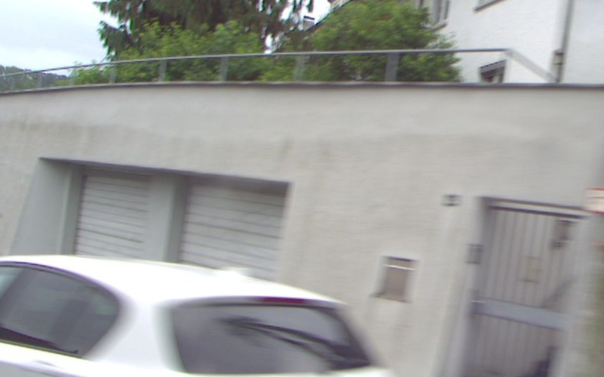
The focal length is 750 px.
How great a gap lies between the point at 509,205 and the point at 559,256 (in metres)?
1.24

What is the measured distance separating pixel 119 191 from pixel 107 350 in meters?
10.2

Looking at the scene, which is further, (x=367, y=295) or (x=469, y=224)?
(x=367, y=295)

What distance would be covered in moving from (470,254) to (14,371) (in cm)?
455

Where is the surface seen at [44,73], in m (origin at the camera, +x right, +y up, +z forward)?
(-4.50, 1.91, 15.44)

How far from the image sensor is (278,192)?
10224mm

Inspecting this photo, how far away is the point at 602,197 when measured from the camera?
18.7 ft

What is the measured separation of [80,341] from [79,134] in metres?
9.65

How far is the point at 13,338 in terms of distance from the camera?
4.11 meters

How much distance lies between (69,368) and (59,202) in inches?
438

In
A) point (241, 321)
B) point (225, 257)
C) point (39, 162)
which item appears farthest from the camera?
point (39, 162)

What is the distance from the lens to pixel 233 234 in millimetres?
10896

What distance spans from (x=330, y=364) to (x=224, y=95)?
24.4 ft

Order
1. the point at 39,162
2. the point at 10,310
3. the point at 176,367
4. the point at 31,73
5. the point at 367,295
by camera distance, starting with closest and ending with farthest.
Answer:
the point at 176,367, the point at 10,310, the point at 367,295, the point at 39,162, the point at 31,73

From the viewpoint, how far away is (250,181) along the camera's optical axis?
9.90m

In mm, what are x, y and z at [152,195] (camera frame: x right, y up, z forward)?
(-2162, -144, 12152)

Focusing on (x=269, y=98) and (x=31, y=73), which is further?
(x=31, y=73)

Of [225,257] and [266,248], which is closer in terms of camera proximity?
[266,248]

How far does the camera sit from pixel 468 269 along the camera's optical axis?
7.19 metres

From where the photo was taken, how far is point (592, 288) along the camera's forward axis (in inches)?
230

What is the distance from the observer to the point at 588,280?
6212 mm

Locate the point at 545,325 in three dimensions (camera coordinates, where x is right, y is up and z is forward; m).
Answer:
(2.24, -1.20, 6.63)

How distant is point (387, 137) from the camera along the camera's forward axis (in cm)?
830
